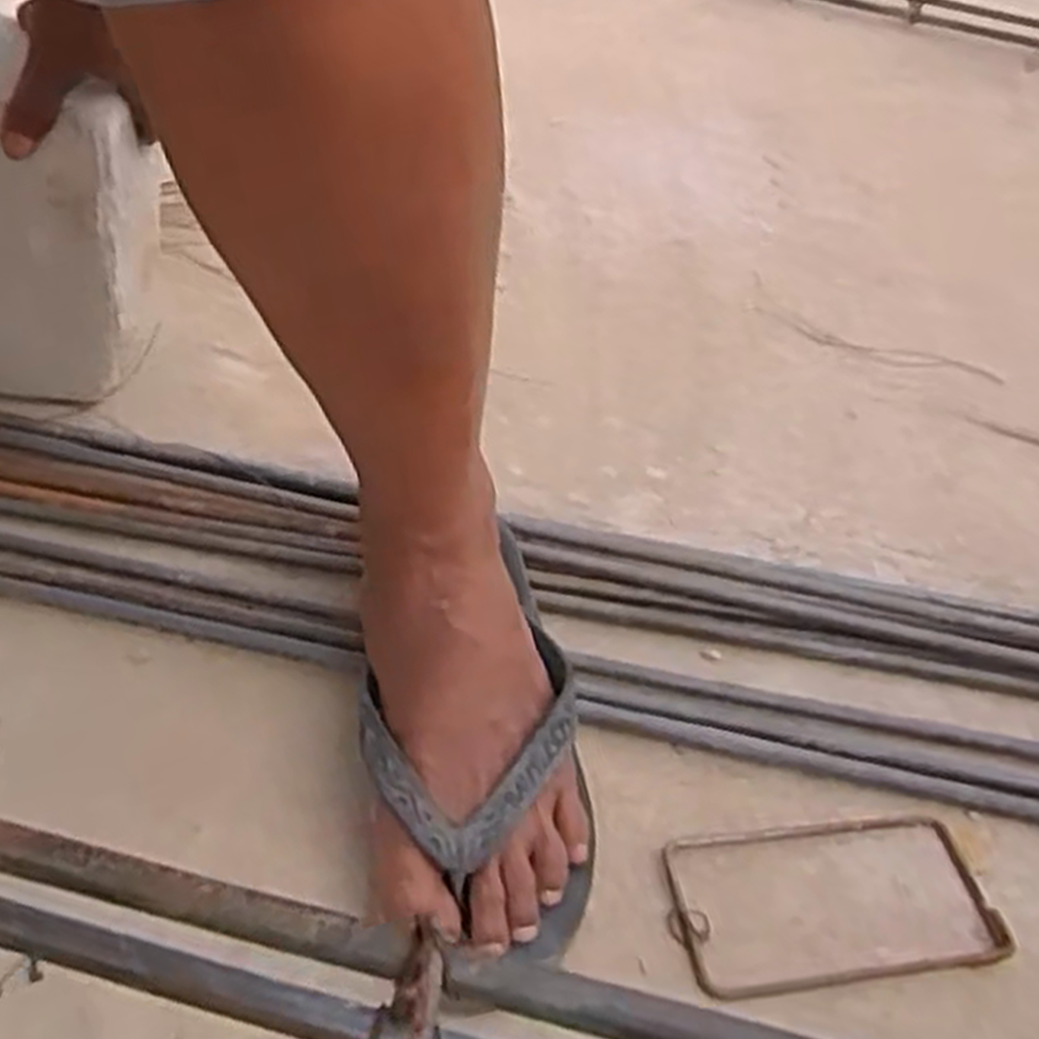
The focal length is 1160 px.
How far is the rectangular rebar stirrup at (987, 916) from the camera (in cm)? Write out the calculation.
Endpoints: (669, 932), (983, 886)
Physical span: about 14.7 cm
Span in the image = sqrt((983 - 669)^2 + (932 - 886)^2) = 317 px
Depth = focal length * physical span / span in the image = 1160 * 14.7 / 317 = 53.8 cm
